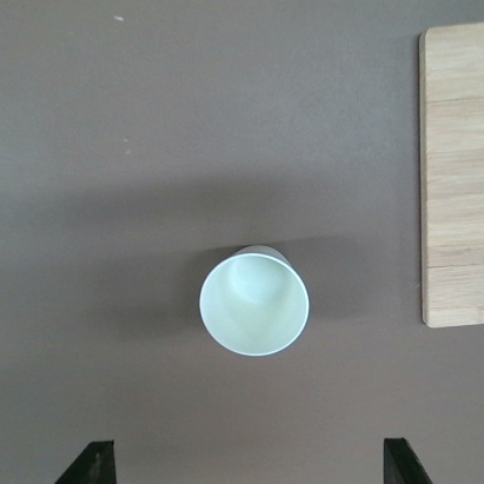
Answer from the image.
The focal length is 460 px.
(1) Which vertical direction in the frame gets the cutting board at (477, 66) over to the cup?
Solution: Down
(2) Should the gripper move right or left so that it ends up closer to the cutting board at (477, 66)?
Solution: Right
(3) Moving the gripper 0.14 meters ahead, are its fingertips carried past the cup? Write 1 for yes and 0 for no.
Solution: 0
(4) Given that the cup won't move, must the cutting board at (477, 66) go left or right to reach it?
Solution: Left
(5) Along the gripper's pointing axis, does a displacement of 0.4 meters bring the fingertips beyond the plane level with the cutting board at (477, 66)? Write 1 for yes and 0 for no.
Solution: 1
